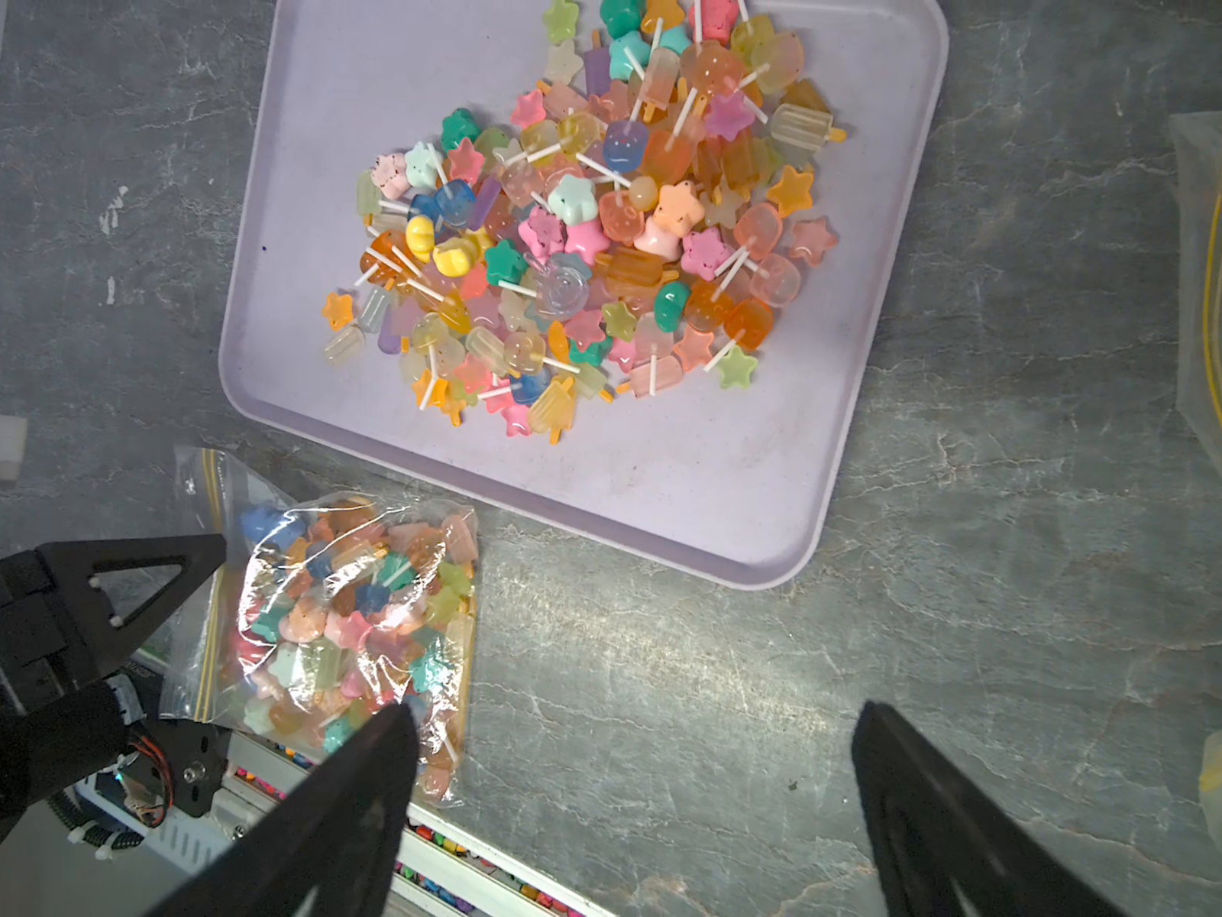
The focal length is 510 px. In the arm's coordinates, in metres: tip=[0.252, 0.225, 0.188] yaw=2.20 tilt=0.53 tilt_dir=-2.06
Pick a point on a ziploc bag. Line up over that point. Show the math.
Ziploc bag: pixel (328, 628)
Spot straight below the gripper: (717, 558)
Offset right in the image ≈ -0.239 m
Offset up in the image ≈ -0.052 m
Image right, in the arm's axes = (cos(yaw), sin(yaw)) = (cos(2.20), sin(2.20)) = (-0.589, 0.808)
Image up, in the arm's axes = (-sin(yaw), cos(yaw)) = (-0.808, -0.589)
Move = offset right × image right + offset up × image up = -0.239 × (-0.589, 0.808) + (-0.052) × (-0.808, -0.589) = (0.183, -0.162) m
Goal = tip + move = (0.252, 0.225) + (0.183, -0.162) = (0.435, 0.063) m
Length of the move = √(0.183² + (-0.162)²) = 0.244 m
Lined up before moving (within 0.02 m)? 0.244 ≥ 0.02, so no
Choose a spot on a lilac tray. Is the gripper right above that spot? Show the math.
Lilac tray: pixel (695, 479)
Spot straight below the gripper: (717, 558)
Offset right in the image ≈ -0.012 m
Offset up in the image ≈ 0.038 m
Image right, in the arm's axes = (cos(yaw), sin(yaw)) = (cos(2.20), sin(2.20)) = (-0.589, 0.808)
Image up, in the arm's axes = (-sin(yaw), cos(yaw)) = (-0.808, -0.589)
Move = offset right × image right + offset up × image up = -0.012 × (-0.589, 0.808) + 0.038 × (-0.808, -0.589) = (-0.024, -0.032) m
Goal = tip + move = (0.252, 0.225) + (-0.024, -0.032) = (0.228, 0.193) m
Length of the move = √((-0.024)² + (-0.032)²) = 0.040 m
Lined up (within 0.02 m)? 0.040 ≥ 0.02, so no
